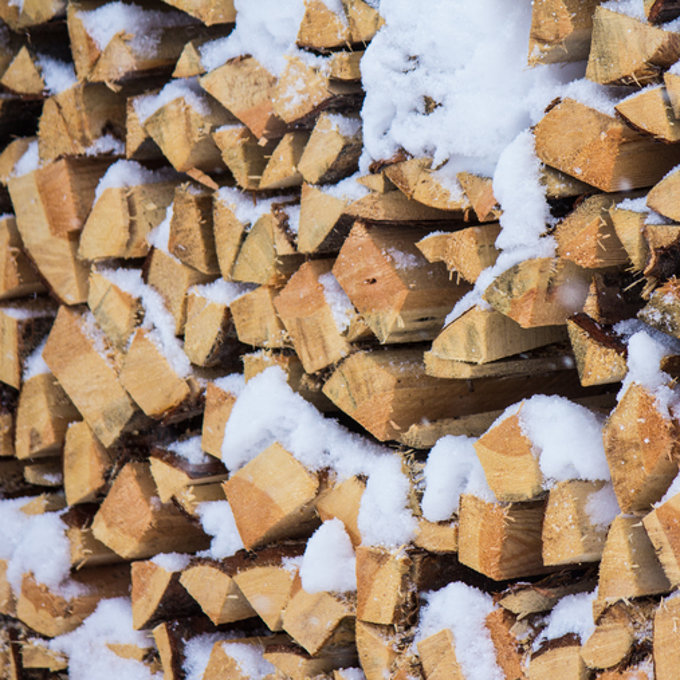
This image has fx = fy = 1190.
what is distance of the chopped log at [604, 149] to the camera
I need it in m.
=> 1.31
